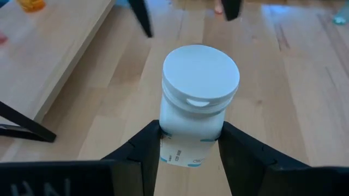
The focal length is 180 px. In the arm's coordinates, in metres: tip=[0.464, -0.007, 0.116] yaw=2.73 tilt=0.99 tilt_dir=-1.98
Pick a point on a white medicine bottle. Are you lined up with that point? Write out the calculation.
White medicine bottle: at (197, 98)
Going straight down, the gripper lands at: (192, 130)
Error right in the image ~ 0.000 m
Error up in the image ~ -0.002 m
Image right, in the arm's axes = (cos(yaw), sin(yaw)) = (cos(2.73), sin(2.73)) = (-0.916, 0.400)
Image up, in the arm's axes = (-sin(yaw), cos(yaw)) = (-0.400, -0.916)
Move = error right * image right + error up * image up = 0.000 * (-0.916, 0.400) + (-0.002) * (-0.400, -0.916) = (0.001, 0.002) m
New position = tip + move = (0.464, -0.007) + (0.001, 0.002) = (0.465, -0.005) m
Length of the move = sqrt(0.001**2 + 0.002**2) = 0.002 m
Lined up (within 0.02 m)? 0.002 < 0.02, so yes
